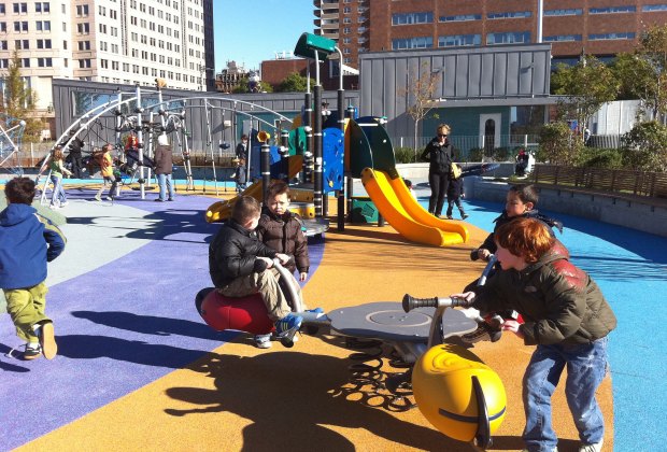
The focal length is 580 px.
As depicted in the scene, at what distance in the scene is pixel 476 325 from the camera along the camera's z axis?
13.2 feet

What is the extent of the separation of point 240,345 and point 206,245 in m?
5.64

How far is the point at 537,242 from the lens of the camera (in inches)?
126

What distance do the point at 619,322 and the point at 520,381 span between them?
2.17m

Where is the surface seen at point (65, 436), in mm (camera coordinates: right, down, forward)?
(-1753, 1374, 3809)

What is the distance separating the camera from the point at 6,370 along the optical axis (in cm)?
488

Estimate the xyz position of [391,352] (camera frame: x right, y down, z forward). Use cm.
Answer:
(44, 98, 450)

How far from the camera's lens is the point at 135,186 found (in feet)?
76.3

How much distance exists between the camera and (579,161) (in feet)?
60.2

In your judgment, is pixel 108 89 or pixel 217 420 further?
pixel 108 89

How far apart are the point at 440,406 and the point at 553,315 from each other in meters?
0.78

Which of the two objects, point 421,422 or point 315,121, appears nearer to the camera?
point 421,422

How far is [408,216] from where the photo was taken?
11.1 m

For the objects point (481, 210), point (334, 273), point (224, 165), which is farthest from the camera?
point (224, 165)

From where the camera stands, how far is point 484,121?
3447 cm

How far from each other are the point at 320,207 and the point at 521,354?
6939 millimetres

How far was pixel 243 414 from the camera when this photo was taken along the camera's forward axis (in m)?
4.09

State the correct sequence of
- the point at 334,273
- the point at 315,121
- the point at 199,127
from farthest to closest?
the point at 199,127
the point at 315,121
the point at 334,273

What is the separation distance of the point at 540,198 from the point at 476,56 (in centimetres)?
2079

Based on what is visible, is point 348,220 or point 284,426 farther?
point 348,220

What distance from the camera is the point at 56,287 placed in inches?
303

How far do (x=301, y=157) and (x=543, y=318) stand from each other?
10444 millimetres

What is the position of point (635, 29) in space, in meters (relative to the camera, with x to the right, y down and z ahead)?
(35.54, -23.13, 68.69)
